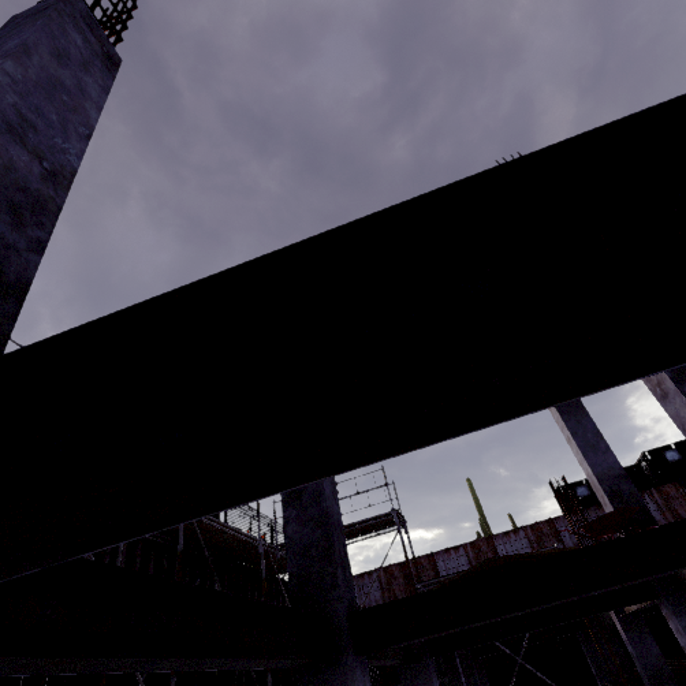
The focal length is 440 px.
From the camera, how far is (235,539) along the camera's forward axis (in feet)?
41.5

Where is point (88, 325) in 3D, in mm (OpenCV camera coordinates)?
(-569, -40, 985)

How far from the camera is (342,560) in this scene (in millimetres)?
5481

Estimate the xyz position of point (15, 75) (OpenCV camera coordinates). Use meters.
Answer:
(-1.91, -1.57, 2.50)

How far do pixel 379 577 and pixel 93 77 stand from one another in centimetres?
3219

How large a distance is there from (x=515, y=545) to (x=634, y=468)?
41.9 ft

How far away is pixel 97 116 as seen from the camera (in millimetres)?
3248

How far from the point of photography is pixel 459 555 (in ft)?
95.6

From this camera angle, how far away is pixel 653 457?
30894mm

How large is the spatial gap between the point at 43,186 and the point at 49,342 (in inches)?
77.6

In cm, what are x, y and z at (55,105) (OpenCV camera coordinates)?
(-186, -154, 278)

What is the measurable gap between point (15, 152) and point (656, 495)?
3460cm

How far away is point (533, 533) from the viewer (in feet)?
93.5

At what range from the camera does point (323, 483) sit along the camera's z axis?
581 cm

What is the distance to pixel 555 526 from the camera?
28339 mm

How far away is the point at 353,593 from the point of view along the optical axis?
18.0ft

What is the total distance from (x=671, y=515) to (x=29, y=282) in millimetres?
34306
